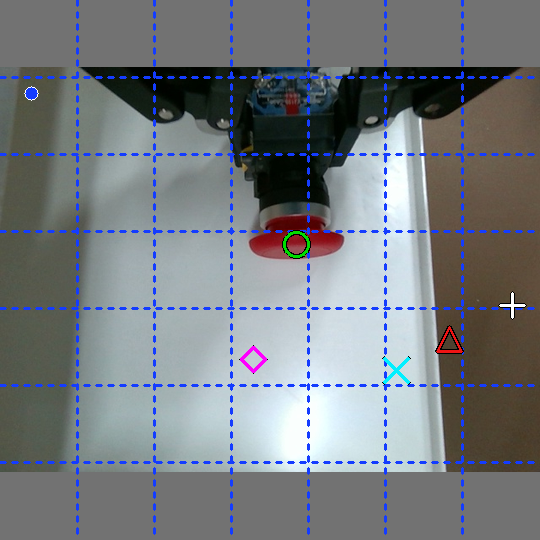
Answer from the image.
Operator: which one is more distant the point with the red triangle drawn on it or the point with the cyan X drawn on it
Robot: the point with the red triangle drawn on it
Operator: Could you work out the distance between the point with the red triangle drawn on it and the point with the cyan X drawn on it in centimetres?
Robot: around 16.9 cm
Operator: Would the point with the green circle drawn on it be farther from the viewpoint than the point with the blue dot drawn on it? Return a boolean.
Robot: false
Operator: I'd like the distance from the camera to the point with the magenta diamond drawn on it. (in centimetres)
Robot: around 16.2 cm
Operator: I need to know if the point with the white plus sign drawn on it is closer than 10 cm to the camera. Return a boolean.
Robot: false
